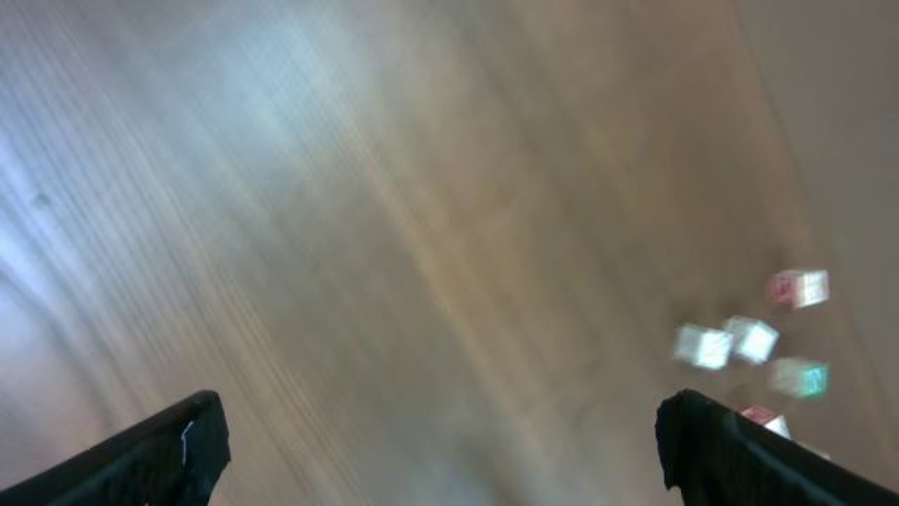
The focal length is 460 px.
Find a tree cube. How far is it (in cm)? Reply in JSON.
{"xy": [704, 343], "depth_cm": 40.6}
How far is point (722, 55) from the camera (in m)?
0.438
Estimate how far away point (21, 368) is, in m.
0.291
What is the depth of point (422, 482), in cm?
36.7
